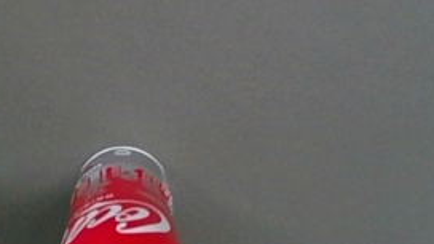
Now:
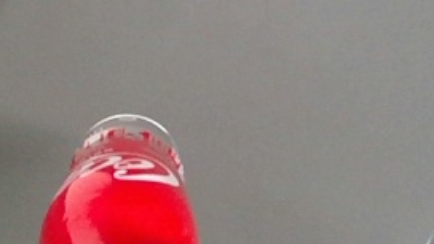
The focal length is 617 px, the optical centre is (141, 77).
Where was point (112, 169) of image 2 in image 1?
moved
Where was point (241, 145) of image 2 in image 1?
[319, 1]
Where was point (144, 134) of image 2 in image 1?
moved
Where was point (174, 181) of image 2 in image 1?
moved
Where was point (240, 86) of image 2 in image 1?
out of view
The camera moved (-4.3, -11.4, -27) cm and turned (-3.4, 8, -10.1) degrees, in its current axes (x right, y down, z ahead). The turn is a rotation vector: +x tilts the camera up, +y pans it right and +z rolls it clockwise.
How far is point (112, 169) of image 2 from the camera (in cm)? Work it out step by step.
Same point in image 1: it moved, so can't triangulate
Estimated depth ≈ 18.6 cm
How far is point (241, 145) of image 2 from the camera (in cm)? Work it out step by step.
Same point in image 1: (319, 1)
Lens distortion: small
With the camera's turn undone = (319, 1) rotated by (3.4, -8, 10.1) degrees = (243, -9)
Disparity in y = -9 - 145 = -154 px
Pixels from centre = -9 - 77 = -86 px
Depth = (focal length × move down - pixels from centre × move ahead) / disparity = (617 × (-11.4) - (-86) × (-27)) / (-154) = (-7033.8 - 2322) / (-154) = -9355.8 / (-154) = 60.8 cm
